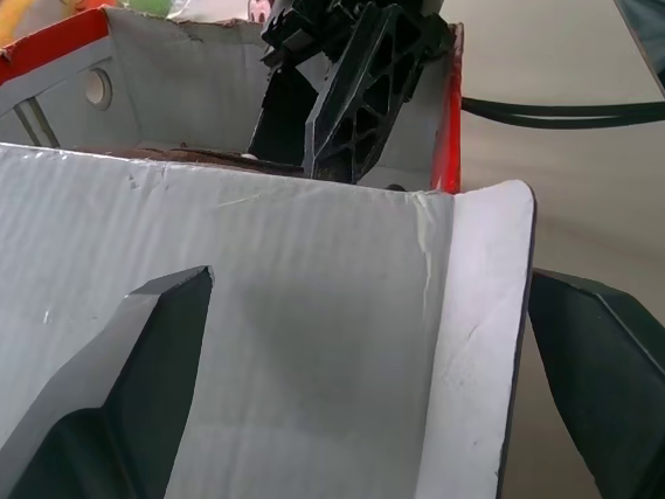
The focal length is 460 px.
The point at x=312, y=167 — depth? No need to be exact. Don't use digits.
One hundred twenty-seven millimetres.
Estimate depth: the point at x=423, y=49. No need to be exact. Don't use digits.
One hundred forty-five millimetres.
what depth is the point at x=229, y=113 at
No need to be exact. Don't use digits.
Two hundred three millimetres.
The point at x=355, y=26 and the point at x=394, y=251: distance? No need to be exact. Don't use digits.
Eighty millimetres.
What is the distance between the point at x=423, y=49 and the point at x=91, y=170, measured point to point? No need to be exact. Don't use digits.
One hundred three millimetres.
distance camera the point at x=91, y=170
No need to be exact. Don't use digits.
Ninety-nine millimetres.
